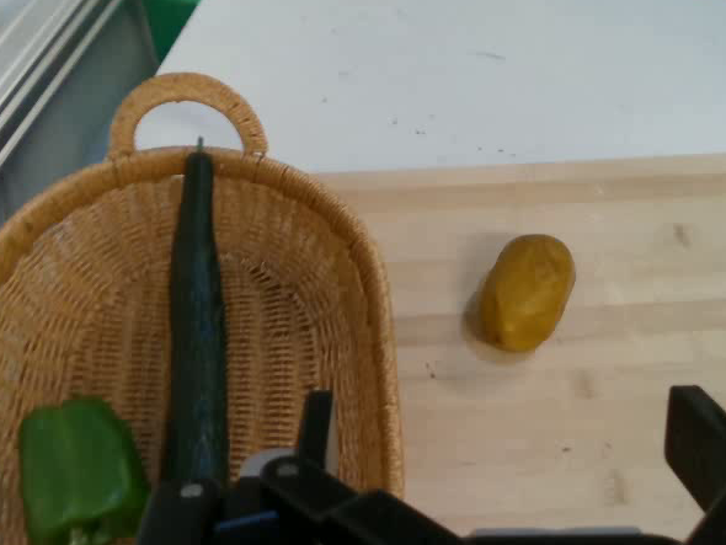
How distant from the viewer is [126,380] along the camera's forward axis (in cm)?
50.5

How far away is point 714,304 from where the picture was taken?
1.852 feet

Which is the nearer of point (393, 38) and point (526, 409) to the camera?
point (526, 409)

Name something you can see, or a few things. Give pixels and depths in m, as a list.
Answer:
- board [604, 406]: 0.516 m
- basket [76, 295]: 0.522 m
- potato [527, 293]: 0.498 m
- cucumber [196, 332]: 0.454 m

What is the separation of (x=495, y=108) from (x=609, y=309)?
22.8 cm

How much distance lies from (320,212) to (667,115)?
14.26 inches

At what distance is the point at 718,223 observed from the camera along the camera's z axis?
0.608 meters

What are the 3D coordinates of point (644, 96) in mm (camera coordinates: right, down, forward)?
(261, -163, 700)

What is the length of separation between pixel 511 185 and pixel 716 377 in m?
0.215

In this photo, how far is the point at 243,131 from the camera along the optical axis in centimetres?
51.3

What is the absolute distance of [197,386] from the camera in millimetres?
435

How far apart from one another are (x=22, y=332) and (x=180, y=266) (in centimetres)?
11.6

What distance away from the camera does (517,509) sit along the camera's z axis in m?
0.475

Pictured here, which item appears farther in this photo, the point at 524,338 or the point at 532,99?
the point at 532,99

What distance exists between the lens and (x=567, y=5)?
0.773 metres

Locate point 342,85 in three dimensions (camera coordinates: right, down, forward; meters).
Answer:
(-0.019, -0.175, 0.699)

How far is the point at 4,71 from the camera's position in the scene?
74.4 centimetres
